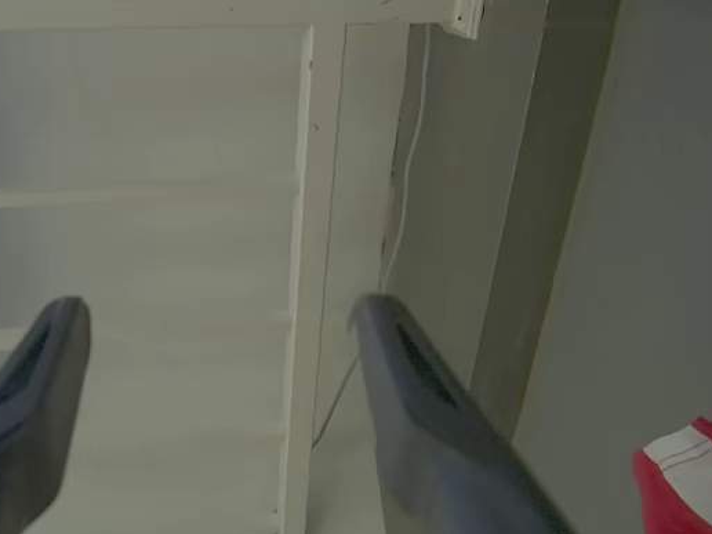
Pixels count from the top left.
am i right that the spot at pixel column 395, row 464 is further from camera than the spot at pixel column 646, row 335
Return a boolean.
false
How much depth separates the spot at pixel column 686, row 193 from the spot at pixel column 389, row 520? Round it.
0.53 metres
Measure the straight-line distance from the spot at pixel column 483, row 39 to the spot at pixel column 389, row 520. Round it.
0.78 metres
